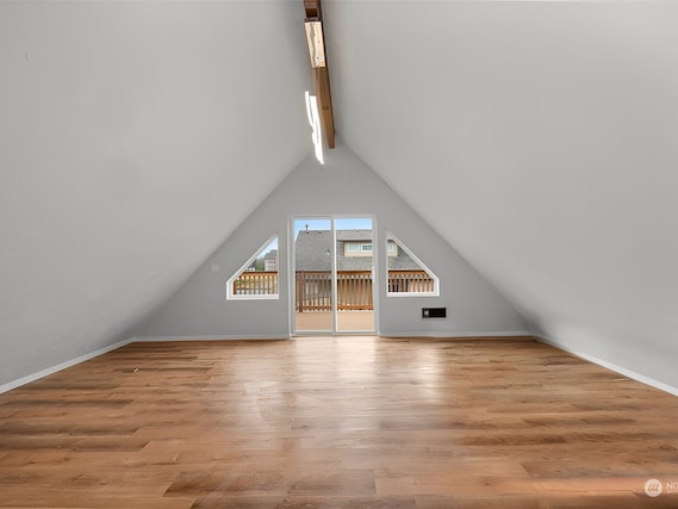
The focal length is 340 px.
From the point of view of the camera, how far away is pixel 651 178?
63.4 inches

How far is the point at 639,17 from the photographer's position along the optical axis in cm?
123

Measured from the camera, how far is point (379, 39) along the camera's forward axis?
2527mm

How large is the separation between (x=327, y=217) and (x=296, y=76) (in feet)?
7.52

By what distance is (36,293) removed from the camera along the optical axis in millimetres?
2643

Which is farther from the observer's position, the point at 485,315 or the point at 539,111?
the point at 485,315

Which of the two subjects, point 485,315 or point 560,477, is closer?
point 560,477

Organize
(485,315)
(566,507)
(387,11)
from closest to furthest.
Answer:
(566,507) → (387,11) → (485,315)

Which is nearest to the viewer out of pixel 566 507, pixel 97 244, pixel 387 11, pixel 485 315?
pixel 566 507

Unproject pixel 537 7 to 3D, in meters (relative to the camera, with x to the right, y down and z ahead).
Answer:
(0.89, -1.10, 1.48)

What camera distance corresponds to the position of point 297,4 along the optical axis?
273 cm

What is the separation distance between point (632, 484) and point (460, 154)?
2381 mm

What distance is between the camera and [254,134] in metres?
3.71

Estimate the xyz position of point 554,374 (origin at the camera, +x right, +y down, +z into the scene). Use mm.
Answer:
(2191, 1220, 3345)

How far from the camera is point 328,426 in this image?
2.40m

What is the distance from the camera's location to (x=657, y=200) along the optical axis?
1675mm

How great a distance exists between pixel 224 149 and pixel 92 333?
266 cm

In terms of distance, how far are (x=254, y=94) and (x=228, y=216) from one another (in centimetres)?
186

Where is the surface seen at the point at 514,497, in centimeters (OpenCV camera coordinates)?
(86, 119, 162)

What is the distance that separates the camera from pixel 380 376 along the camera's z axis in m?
3.42

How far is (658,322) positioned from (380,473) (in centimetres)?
228

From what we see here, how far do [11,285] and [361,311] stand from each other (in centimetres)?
618

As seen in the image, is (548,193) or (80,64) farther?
(548,193)
